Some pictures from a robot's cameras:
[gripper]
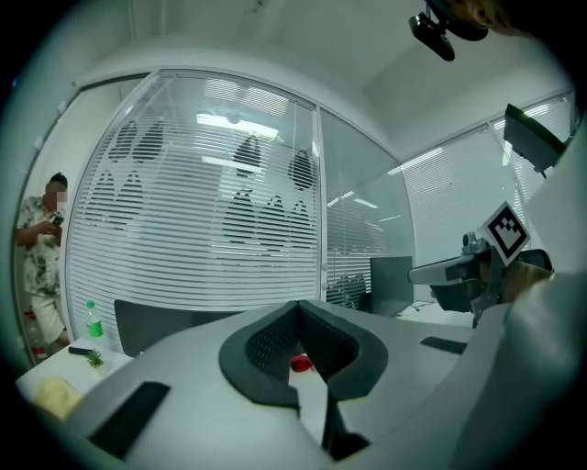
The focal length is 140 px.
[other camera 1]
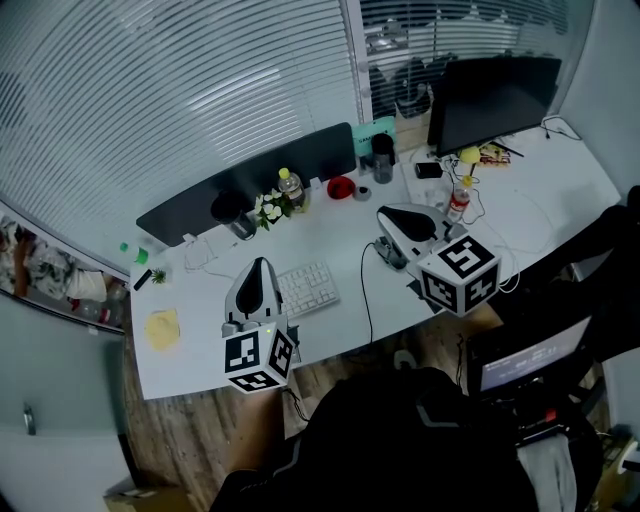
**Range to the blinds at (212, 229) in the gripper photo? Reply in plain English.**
It's roughly 19.6 inches from the lens.

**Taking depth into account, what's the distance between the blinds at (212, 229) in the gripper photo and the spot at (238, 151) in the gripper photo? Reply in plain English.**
About 15.3 inches.

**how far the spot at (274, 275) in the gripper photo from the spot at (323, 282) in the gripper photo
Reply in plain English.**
My estimate is 9.1 inches.

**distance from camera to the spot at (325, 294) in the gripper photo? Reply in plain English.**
Depth: 24.6 inches.

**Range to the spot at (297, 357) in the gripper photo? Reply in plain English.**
Its depth is about 18.7 inches.

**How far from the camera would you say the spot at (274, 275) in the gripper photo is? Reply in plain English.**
22.8 inches, roughly.

